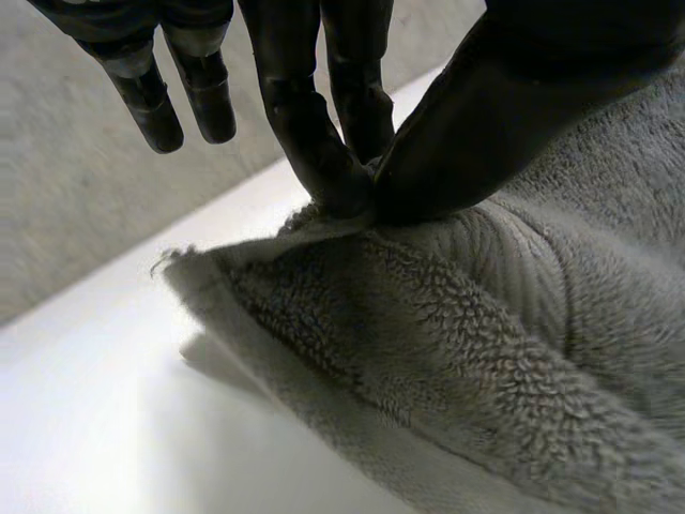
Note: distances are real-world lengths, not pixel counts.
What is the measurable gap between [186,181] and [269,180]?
11.5 centimetres

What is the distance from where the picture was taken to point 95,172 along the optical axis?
0.521m

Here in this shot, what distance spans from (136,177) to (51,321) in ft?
0.676

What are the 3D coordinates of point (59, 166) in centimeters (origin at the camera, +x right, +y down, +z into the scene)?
(-33.9, -11.2, 49.6)

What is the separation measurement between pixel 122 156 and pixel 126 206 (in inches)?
2.48

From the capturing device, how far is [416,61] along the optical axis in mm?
822

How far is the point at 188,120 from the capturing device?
578mm

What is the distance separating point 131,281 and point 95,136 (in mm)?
190

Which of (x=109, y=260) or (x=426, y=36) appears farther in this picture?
(x=426, y=36)

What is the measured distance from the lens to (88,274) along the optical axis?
1.753ft

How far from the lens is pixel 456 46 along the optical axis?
884 millimetres

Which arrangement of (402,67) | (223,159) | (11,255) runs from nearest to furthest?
(11,255)
(223,159)
(402,67)

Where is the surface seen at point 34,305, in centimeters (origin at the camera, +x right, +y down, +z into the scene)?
(-37.4, 5.5, 50.4)

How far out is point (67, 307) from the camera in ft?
1.548

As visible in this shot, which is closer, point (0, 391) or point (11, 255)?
point (0, 391)

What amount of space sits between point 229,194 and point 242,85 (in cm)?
16.2

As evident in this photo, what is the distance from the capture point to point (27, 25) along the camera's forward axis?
45.5 centimetres

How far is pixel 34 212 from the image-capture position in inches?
19.25

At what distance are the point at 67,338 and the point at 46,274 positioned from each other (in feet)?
0.489

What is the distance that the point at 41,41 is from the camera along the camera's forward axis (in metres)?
0.464

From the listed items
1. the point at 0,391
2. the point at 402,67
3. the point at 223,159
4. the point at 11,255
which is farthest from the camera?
the point at 402,67

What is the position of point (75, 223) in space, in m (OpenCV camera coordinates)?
(-0.332, -0.046, 0.517)

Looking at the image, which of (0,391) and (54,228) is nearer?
(0,391)
